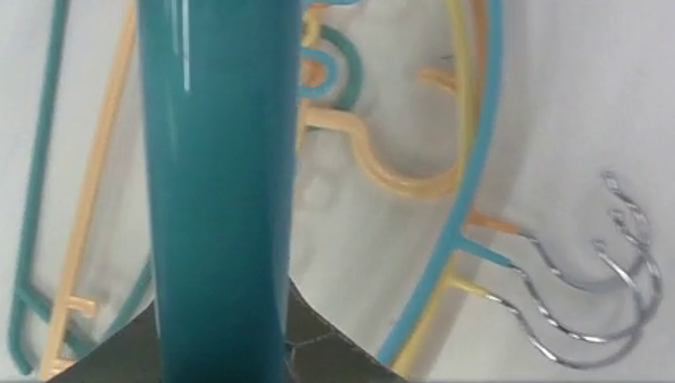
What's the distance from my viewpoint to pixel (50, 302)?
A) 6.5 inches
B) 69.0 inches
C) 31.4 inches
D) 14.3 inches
D
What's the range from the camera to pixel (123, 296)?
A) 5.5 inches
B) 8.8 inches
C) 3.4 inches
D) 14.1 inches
D
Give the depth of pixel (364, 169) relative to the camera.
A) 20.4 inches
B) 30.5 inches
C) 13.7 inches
C
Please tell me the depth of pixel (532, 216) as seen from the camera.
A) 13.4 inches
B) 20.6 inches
A
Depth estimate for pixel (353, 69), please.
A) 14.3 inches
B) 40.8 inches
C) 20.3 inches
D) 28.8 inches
A
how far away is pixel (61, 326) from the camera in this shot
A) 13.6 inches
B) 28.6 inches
A
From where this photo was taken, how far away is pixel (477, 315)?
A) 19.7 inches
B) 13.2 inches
B
